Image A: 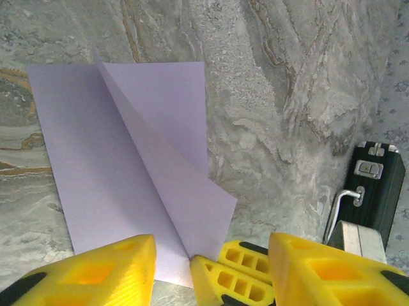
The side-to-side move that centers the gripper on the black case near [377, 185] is 28 cm right.
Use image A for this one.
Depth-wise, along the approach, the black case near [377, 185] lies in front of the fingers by 29 cm.
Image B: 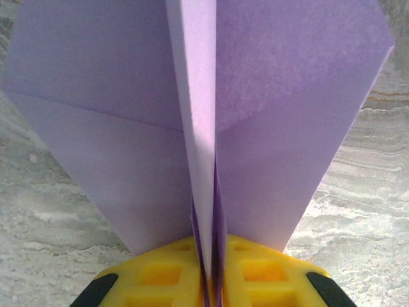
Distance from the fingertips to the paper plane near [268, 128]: 5 cm.
